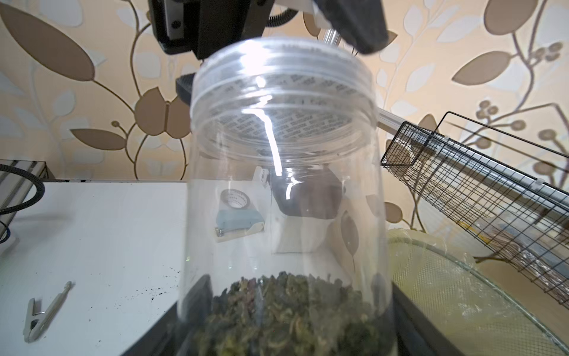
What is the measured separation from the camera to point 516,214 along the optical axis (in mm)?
363

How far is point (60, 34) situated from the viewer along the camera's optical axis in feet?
1.456

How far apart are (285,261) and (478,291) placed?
0.390 metres

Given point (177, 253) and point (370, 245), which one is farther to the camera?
point (177, 253)

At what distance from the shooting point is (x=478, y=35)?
1.381 ft

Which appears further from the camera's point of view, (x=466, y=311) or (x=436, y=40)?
(x=436, y=40)

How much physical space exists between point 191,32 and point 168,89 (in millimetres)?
534

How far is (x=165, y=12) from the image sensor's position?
139 mm

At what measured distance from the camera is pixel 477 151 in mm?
392

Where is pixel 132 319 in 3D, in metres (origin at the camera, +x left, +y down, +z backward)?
(0.267, 0.230, -0.338)

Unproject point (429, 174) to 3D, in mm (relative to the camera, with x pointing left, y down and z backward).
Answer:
(-330, 0, -467)

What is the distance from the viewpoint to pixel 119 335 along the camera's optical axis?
316 millimetres

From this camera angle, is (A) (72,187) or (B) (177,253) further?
(A) (72,187)

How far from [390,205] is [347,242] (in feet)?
1.771

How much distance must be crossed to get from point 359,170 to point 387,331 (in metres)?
0.044

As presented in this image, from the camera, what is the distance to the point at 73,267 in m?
0.370

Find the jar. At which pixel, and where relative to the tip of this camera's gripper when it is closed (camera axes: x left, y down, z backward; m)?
[283, 200], offset (0.002, -0.043, 0.035)

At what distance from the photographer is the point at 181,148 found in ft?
2.292
